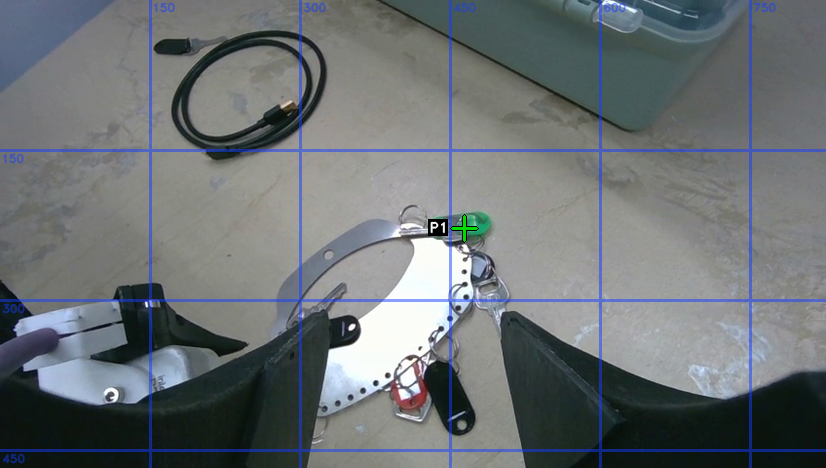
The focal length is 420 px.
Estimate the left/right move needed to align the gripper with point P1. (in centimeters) 3.6 to the right
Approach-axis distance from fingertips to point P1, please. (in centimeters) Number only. 14.8
